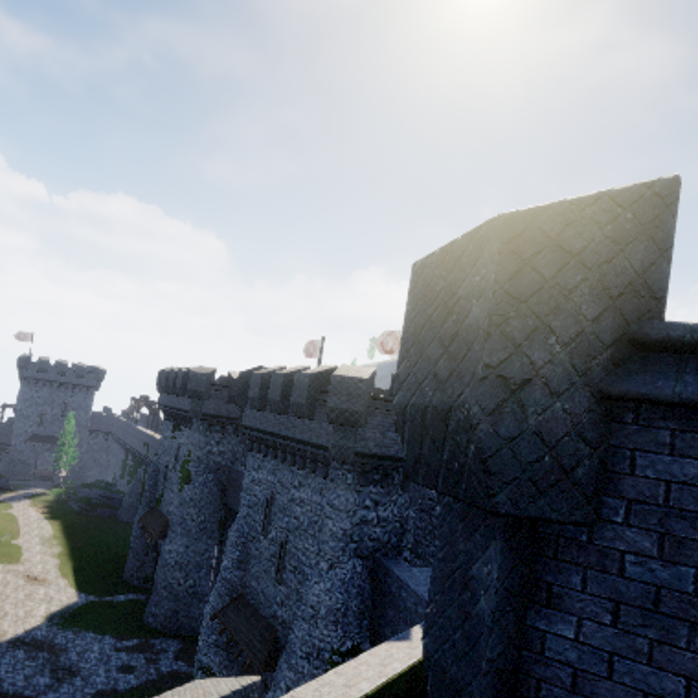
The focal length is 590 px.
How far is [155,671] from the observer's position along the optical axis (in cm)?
3069

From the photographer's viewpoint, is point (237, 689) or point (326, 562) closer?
point (237, 689)

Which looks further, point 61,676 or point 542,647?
point 61,676

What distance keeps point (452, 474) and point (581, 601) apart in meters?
1.05

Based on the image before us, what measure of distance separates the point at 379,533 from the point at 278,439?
20.8ft

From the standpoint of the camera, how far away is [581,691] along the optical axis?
11.8 feet

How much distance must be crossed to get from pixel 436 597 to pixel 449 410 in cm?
158

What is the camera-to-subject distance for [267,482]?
1071 inches

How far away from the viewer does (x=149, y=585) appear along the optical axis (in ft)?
141

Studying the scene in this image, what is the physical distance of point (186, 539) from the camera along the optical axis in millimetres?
37370

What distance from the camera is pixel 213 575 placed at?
3893cm

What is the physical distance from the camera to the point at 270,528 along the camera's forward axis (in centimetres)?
2596

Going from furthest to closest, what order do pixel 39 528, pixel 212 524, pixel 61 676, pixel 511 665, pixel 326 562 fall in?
pixel 39 528 > pixel 212 524 > pixel 61 676 > pixel 326 562 > pixel 511 665

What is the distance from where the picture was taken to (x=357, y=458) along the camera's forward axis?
71.2 feet

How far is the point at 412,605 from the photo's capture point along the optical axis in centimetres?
1871

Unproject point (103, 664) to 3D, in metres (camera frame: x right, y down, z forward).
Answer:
(-13.57, 17.51, 30.23)

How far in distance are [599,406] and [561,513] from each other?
0.69 metres

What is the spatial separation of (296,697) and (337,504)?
38.4 ft

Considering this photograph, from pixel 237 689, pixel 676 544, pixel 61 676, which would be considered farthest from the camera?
pixel 61 676

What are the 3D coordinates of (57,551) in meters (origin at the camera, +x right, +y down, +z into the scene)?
(-25.04, 17.58, 47.03)

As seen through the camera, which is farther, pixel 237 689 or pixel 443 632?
pixel 237 689

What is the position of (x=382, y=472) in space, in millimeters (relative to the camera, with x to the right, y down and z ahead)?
(1203, 4843, 22576)

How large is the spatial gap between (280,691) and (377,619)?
14.7 ft
